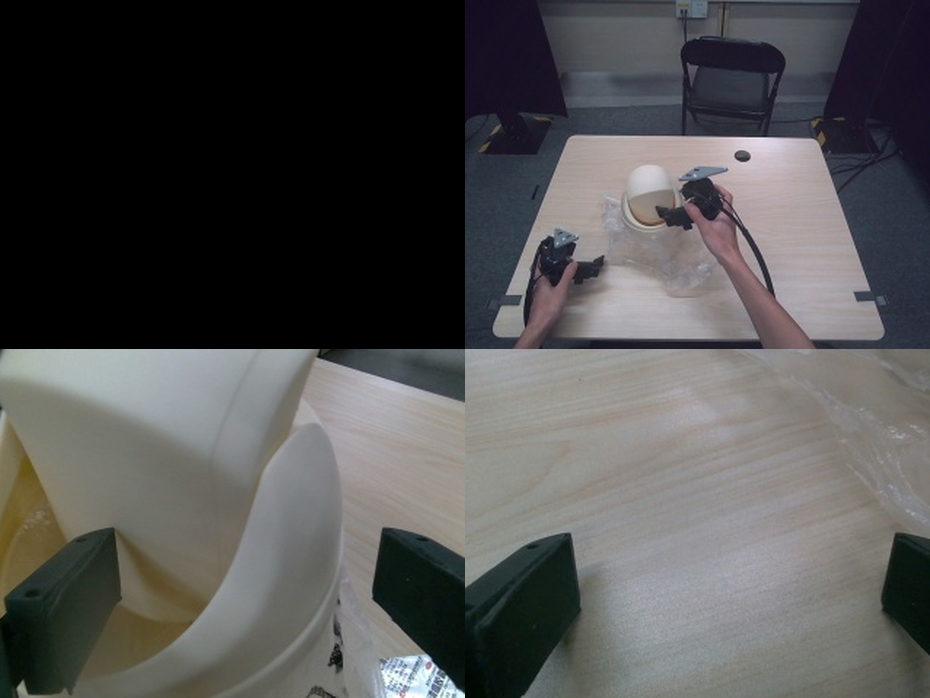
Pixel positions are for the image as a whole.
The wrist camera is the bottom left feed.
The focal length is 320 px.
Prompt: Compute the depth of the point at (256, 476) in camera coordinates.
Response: 7.5 centimetres

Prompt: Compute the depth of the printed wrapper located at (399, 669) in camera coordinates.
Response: 19.5 centimetres

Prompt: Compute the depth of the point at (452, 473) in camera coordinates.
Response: 29.8 centimetres

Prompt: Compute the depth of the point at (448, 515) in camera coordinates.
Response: 26.9 centimetres

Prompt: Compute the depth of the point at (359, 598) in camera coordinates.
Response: 23.3 centimetres

